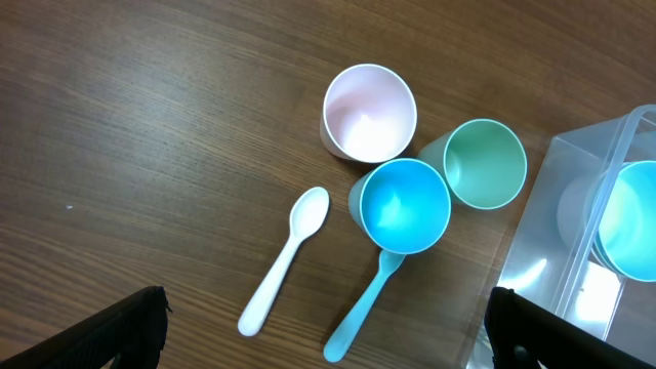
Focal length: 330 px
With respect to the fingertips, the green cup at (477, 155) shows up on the right side of the frame.
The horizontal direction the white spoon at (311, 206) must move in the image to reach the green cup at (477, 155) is right.
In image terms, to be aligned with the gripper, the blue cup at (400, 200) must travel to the left.
